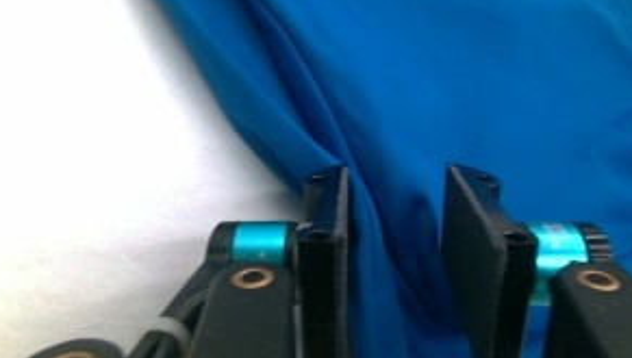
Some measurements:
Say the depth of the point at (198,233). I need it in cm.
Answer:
10.5 centimeters from the camera.
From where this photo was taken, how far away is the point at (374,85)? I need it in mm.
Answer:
I'd estimate 131 millimeters.
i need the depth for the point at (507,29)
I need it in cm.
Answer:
18.4 centimeters or so.
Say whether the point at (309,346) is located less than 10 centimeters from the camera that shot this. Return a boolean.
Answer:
true
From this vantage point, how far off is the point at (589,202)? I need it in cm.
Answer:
About 15.7 centimeters from the camera.
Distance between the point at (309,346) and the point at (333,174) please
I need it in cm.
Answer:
About 3.5 centimeters.
